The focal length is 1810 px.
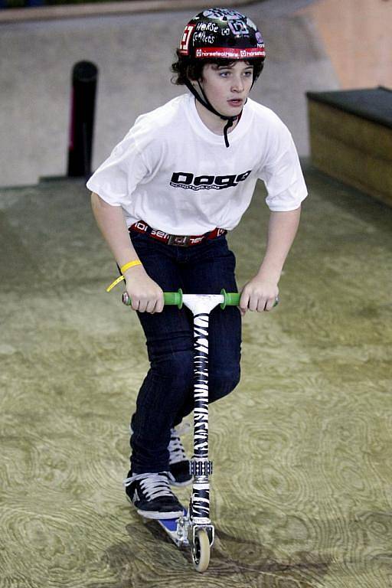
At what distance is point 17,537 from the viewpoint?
5535mm

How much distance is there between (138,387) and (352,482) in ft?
5.46

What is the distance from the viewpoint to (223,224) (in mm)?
5547

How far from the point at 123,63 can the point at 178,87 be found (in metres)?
0.69

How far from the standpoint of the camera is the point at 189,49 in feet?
16.5

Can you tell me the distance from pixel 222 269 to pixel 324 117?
379 inches

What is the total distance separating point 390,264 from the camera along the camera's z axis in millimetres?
10687

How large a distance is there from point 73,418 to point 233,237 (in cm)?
483

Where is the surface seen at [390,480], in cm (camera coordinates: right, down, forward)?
(67, 64, 625)

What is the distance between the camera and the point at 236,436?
685cm

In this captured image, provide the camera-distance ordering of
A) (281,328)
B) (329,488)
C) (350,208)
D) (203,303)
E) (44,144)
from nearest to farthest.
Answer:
(203,303) < (329,488) < (281,328) < (350,208) < (44,144)

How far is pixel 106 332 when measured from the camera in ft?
29.0

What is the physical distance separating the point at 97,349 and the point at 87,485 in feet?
7.61

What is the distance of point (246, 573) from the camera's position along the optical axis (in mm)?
5215

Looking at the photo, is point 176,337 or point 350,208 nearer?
point 176,337

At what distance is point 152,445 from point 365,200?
8077mm

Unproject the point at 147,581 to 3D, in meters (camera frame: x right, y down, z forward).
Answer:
(-0.14, 0.81, 5.14)

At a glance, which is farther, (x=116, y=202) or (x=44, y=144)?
(x=44, y=144)

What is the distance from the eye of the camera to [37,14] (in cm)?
2066

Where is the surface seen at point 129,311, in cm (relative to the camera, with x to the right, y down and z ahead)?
(-34, 9, 941)

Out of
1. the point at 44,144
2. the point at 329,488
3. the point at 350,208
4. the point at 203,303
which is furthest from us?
the point at 44,144

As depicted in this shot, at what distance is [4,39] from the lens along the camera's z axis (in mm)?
19562

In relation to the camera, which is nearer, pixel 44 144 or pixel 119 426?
pixel 119 426
